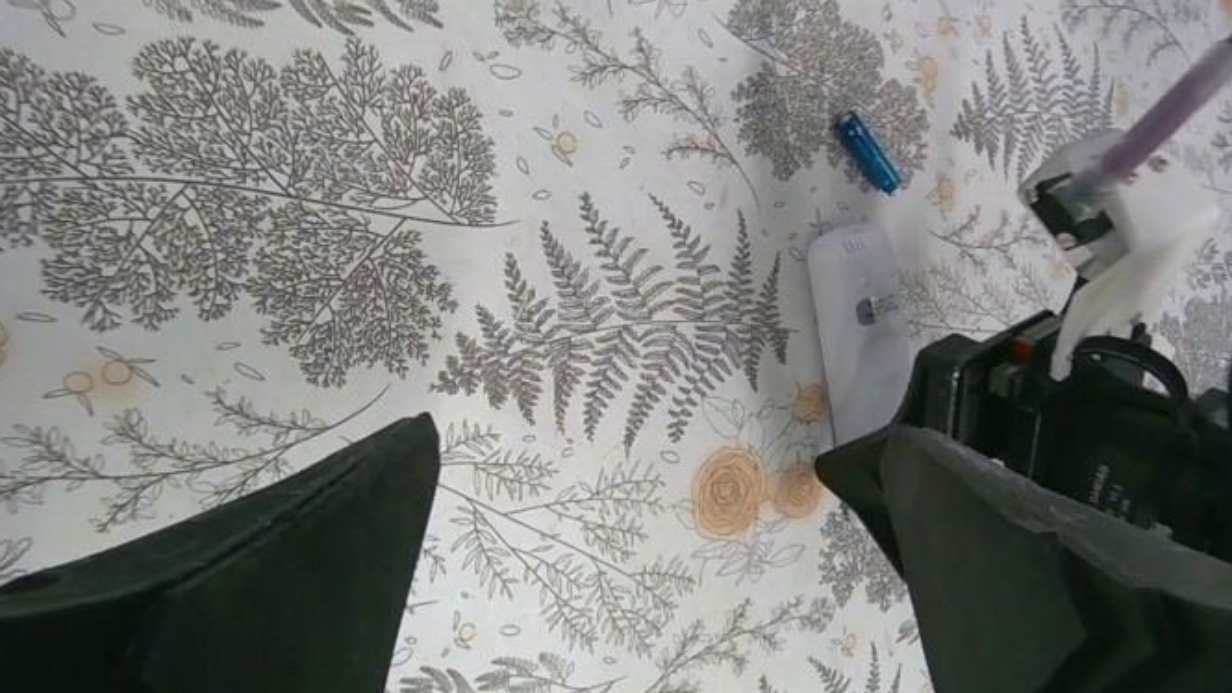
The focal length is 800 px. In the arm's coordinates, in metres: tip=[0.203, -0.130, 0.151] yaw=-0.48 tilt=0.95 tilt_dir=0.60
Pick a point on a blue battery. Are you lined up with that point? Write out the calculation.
Blue battery: at (853, 132)
Going straight down, the gripper lands at: (430, 375)
Gap right in the image ≈ 0.186 m
Gap up in the image ≈ 0.099 m
Image right, in the arm's axes = (cos(yaw), sin(yaw)) = (cos(-0.48), sin(-0.48)) = (0.887, -0.462)
Image up, in the arm's axes = (-sin(yaw), cos(yaw)) = (0.462, 0.887)
Move = gap right × image right + gap up × image up = 0.186 × (0.887, -0.462) + 0.099 × (0.462, 0.887) = (0.211, 0.002) m
Target = tip + move = (0.203, -0.130) + (0.211, 0.002) = (0.414, -0.128) m
Distance to move = √(0.211² + 0.002²) = 0.211 m
Lined up (within 0.02 m)? 0.211 ≥ 0.02, so no
